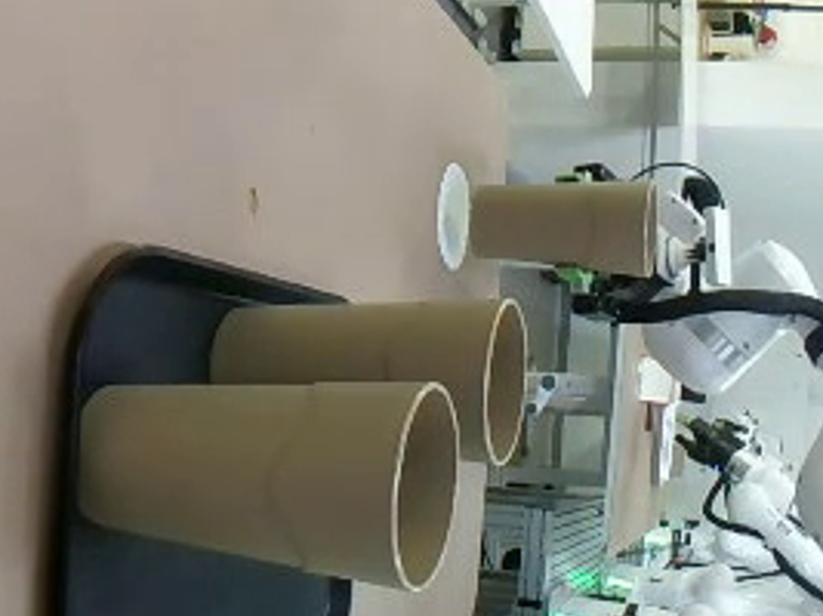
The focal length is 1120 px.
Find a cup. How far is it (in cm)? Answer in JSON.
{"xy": [331, 478], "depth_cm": 42.7}
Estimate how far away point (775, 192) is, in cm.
404.1
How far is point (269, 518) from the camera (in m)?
0.442
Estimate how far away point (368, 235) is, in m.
0.810
